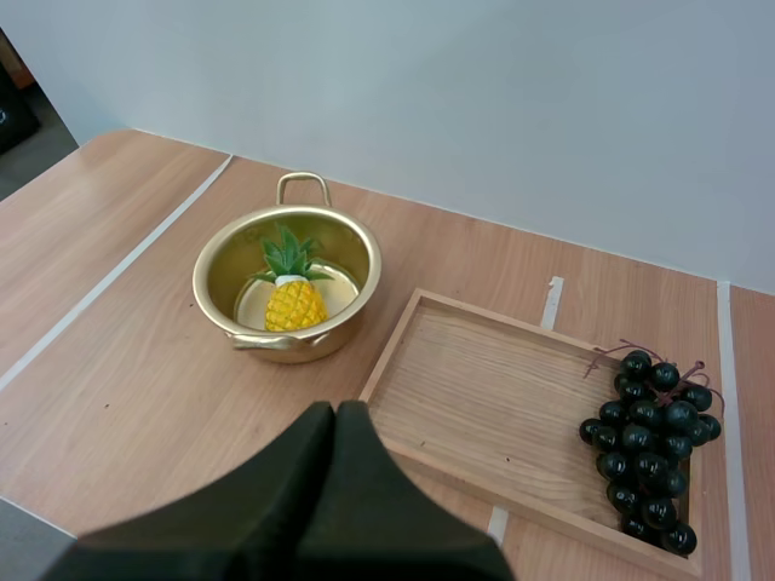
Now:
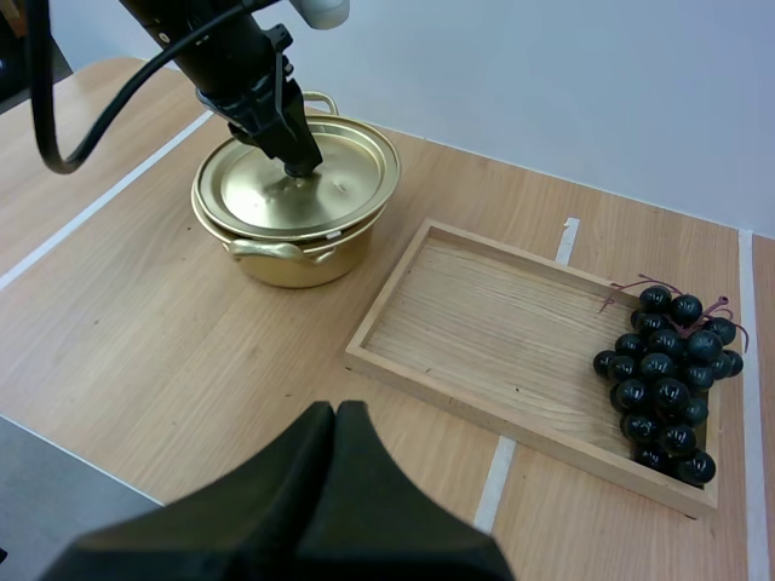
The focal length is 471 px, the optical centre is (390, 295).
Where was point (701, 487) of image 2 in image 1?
[685, 557]
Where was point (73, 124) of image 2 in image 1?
[78, 201]
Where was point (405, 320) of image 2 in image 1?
[399, 392]
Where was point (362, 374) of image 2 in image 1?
hidden
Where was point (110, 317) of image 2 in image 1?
[120, 400]
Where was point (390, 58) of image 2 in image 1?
[376, 131]
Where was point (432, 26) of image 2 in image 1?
[415, 104]
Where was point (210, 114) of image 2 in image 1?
[207, 184]
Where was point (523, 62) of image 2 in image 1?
[502, 135]
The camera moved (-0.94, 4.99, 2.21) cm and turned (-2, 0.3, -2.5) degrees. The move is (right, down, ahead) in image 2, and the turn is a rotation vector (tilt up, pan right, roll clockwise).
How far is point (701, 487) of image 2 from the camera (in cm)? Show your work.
Same point in image 1: (685, 557)
Lens distortion: small
Without the rotation = (685, 557) rotated by (2, -0.3, 2.5) degrees = (665, 547)
Shift in y = 547 - 487 = 60 px
Pixels from centre = 547 - 295 = 252 px
Depth = (focal length × move down - pixels from centre × move ahead) / shift = (471 × 4.99 - 252 × 2.21) / 60 = (2350.29 - 556.92) / 60 = 1793.37 / 60 = 29.9 cm
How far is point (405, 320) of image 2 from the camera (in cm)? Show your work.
Same point in image 1: (399, 392)
Lens distortion: small
Without the rotation = (399, 392) rotated by (2, -0.3, 2.5) degrees = (393, 375)
Shift in y = 375 - 320 = 55 px
Pixels from centre = 375 - 295 = 80 px
Depth = (focal length × move down - pixels from centre × move ahead) / shift = (471 × 4.99 - 80 × 2.21) / 55 = (2350.29 - 176.8) / 55 = 2173.49 / 55 = 39.5 cm
